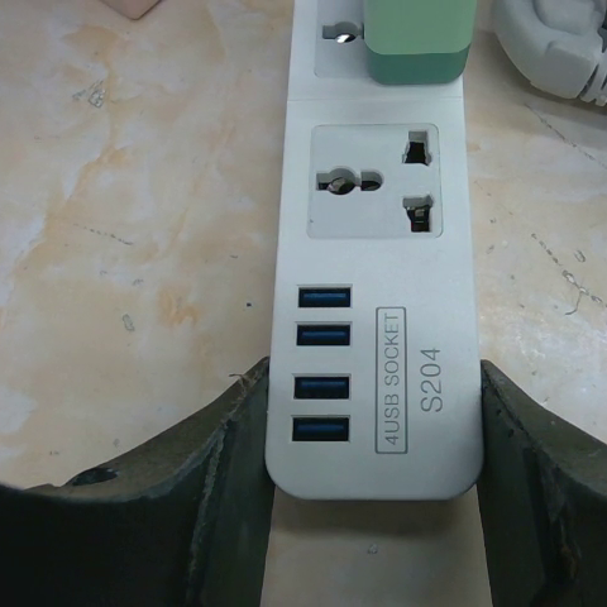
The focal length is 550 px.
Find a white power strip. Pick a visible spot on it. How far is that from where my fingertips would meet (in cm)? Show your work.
Where the fingertips would meet: at (377, 374), depth: about 14.9 cm
White power strip: at (373, 392), depth: about 12.3 cm
Forward = object depth - fingertip depth = 12.3 - 14.9 = -2.6 cm
Right of the fingertips: about -0.1 cm
Down from the fingertips: about 0.1 cm
Straight-line distance = sqrt(forward^2 + right^2 + down^2) = sqrt((-2.6)^2 + (-0.1)^2 + 0.1^2) = 2.6 cm
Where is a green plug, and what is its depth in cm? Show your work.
Position in the image: (417, 30)
Edges: (366, 42), (471, 42)
Span in the image = 471 - 366 = 105 px
True span: about 2.6 cm
Distance from the camera = focal length * true span / span in the image = 550 * 2.6 / 105 = 13.6 cm
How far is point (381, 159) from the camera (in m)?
0.142
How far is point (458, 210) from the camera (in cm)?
13.7
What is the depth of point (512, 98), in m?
0.184
